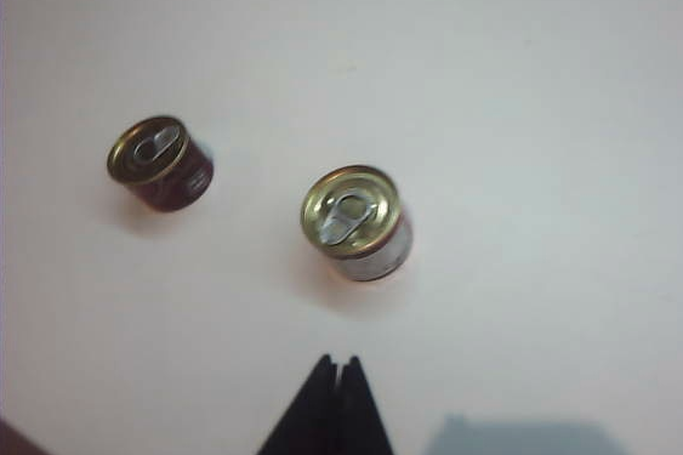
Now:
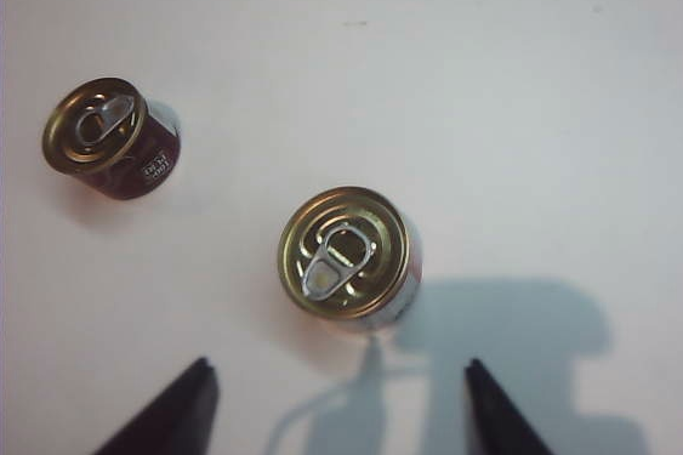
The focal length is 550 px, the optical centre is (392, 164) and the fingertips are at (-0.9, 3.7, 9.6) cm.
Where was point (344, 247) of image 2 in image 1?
[350, 207]
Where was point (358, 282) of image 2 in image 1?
[362, 229]
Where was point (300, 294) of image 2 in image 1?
[318, 241]
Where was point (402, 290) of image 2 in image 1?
[396, 235]
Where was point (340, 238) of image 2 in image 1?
[347, 201]
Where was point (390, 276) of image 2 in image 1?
[386, 221]
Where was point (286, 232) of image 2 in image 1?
[307, 199]
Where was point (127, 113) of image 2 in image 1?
[175, 138]
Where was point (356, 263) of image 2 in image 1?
[360, 217]
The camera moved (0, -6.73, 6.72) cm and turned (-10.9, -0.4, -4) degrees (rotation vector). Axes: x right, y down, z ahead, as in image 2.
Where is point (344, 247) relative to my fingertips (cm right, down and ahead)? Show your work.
Match in image 1: (350, 207)
Lens distortion: small
With the camera's turn undone = (350, 207) rotated by (10.9, 0.4, 4) degrees = (354, 99)
Shift in y = 99 − 247 = -148 px
Pixels from centre = 99 − 164 = -65 px
Depth = (focal length × move down − pixels from centre × move ahead) ÷ shift = (550 × (-6.73) − (-65) × 6.72) ÷ (-148) = (-3701.5 − (-436.8)) ÷ (-148) = -3264.7 ÷ (-148) = 22.1 cm
Right of the camera = (x − centre x) × depth ÷ focal length = (344 − 392) × 22.1 ÷ 550 = -1.9 cm
Down from the camera = (y − centre y) × depth ÷ focal length = (247 − 164) × 22.1 ÷ 550 = 3.3 cm
Offset = (right, down, depth) − fingertips = (-1.9, 3.3, 22.1) − (-0.9, 3.7, 9.6) = (-1.0, -0.4, 12.5) cm
Between the fingers? no
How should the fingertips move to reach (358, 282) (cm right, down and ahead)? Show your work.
Match in image 1: (362, 229)
Lens distortion: small
With the camera's turn undone = (362, 229) rotated by (10.9, 0.4, 4) degrees = (365, 122)
Shift in y = 122 − 282 = -160 px
Pixels from centre = 122 − 164 = -42 px
Depth = (focal length × move down − pixels from centre × move ahead) ÷ shift = (550 × (-6.73) − (-42) × 6.72) ÷ (-160) = (-3701.5 − (-282.24)) ÷ (-160) = -3419.26 ÷ (-160) = 21.4 cm
Right of the camera = (x − centre x) × depth ÷ focal length = (358 − 392) × 21.4 ÷ 550 = -1.3 cm
Down from the camera = (y − centre y) × depth ÷ focal length = (282 − 164) × 21.4 ÷ 550 = 4.6 cm
Offset = (right, down, depth) − fingertips = (-1.3, 4.6, 21.4) − (-0.9, 3.7, 9.6) = (-0.4, 0.9, 11.8) cm
Between the fingers? no
